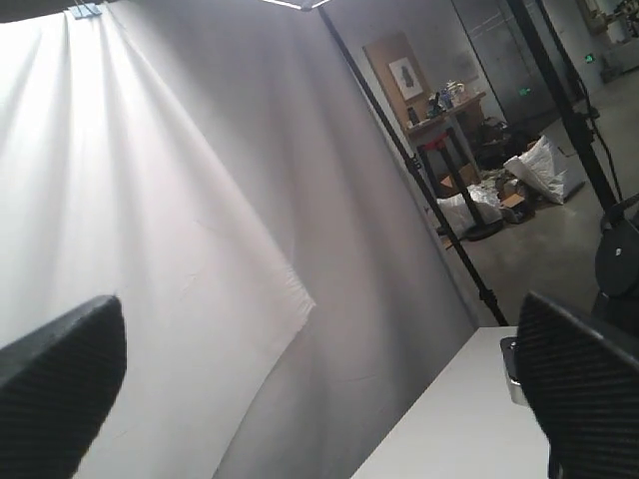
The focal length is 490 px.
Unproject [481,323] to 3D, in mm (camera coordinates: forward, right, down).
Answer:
(1120, 372, 242)

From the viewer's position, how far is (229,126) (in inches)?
38.00

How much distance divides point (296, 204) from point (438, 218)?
35.3cm

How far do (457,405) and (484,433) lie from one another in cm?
8.6

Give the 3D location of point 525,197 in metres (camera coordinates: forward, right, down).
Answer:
(2.738, 1.152, -0.110)

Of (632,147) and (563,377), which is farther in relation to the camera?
(632,147)

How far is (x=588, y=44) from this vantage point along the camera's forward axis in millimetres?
4023

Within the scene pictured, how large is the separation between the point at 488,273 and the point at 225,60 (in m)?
1.94

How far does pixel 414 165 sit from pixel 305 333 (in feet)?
1.53

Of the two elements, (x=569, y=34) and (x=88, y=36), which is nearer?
(x=88, y=36)

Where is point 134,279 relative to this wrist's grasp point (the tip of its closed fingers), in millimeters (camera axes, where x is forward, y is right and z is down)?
(704, -307, 73)

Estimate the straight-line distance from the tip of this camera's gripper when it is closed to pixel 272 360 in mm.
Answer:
812

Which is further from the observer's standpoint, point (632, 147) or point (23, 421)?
point (632, 147)

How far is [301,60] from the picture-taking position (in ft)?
3.52

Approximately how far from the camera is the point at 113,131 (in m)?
0.87

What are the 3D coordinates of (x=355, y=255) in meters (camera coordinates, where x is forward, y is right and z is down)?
(1.018, 0.080, 0.081)

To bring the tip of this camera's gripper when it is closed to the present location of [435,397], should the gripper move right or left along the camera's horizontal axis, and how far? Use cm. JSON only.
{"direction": "right", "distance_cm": 19.2}

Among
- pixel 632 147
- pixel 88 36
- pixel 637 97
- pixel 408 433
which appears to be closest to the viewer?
pixel 408 433

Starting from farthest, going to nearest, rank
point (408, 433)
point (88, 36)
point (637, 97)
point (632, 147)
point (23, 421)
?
1. point (637, 97)
2. point (632, 147)
3. point (88, 36)
4. point (408, 433)
5. point (23, 421)

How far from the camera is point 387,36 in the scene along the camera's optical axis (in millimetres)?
3516

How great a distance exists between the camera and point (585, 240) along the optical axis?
234.7 centimetres

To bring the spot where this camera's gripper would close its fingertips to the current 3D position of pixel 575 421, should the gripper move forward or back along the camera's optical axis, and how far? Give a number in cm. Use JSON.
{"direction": "back", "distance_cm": 2.7}

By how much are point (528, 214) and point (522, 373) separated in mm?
2742

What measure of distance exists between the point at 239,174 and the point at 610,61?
4.16 meters

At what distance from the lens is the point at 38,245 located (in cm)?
79.4

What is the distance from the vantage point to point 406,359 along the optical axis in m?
1.01

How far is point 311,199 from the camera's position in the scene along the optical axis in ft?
3.30
